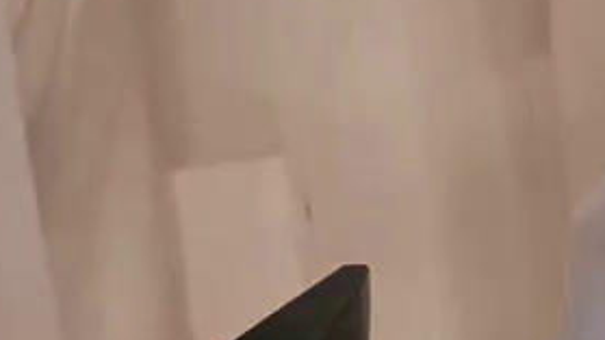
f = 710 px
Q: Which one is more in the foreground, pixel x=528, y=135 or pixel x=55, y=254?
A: Pixel x=528, y=135.
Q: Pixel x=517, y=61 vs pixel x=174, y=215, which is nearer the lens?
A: Pixel x=517, y=61.
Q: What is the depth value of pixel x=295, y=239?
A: 238 mm.
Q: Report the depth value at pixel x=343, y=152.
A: 231 mm.
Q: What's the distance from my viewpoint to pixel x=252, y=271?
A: 243 mm.
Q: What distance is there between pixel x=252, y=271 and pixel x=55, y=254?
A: 71 mm.
